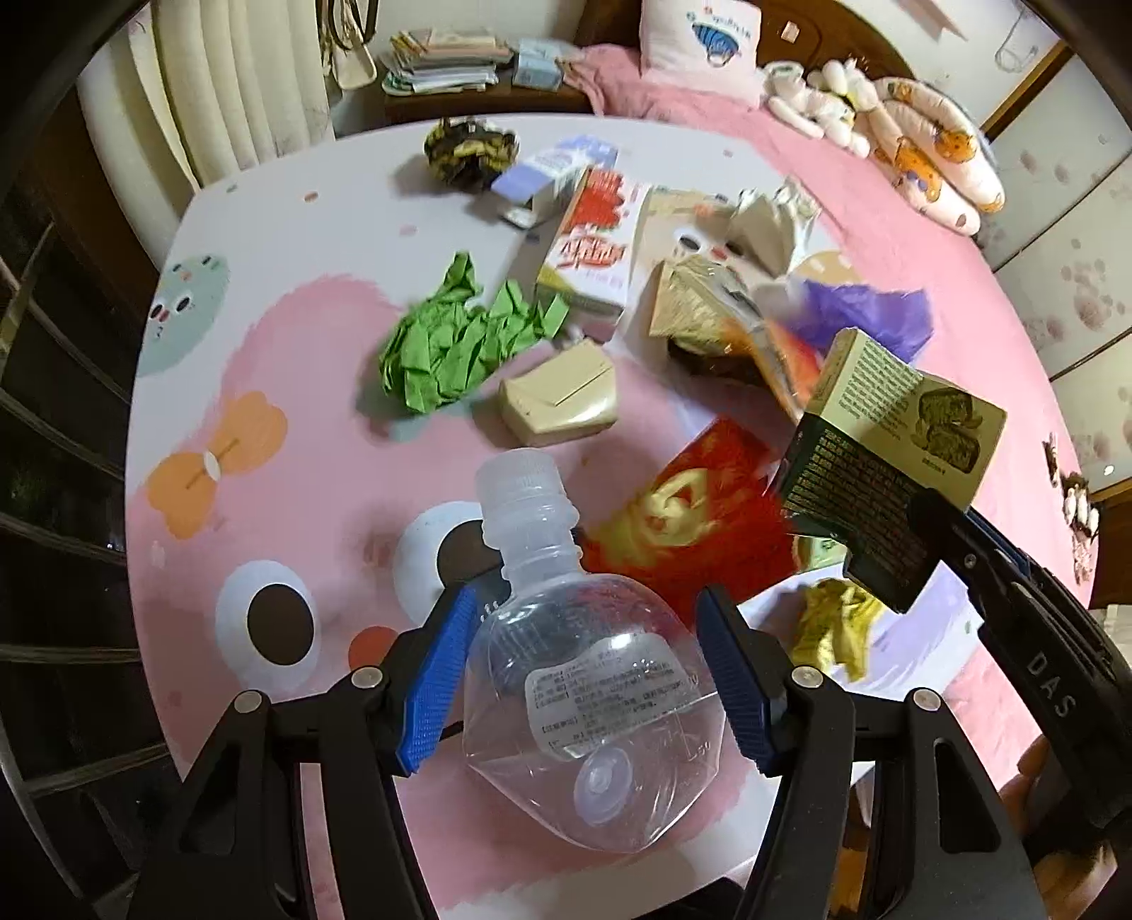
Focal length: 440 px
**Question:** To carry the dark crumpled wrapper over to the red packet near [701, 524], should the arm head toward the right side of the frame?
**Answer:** Yes

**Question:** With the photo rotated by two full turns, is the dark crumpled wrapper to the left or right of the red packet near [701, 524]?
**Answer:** Left

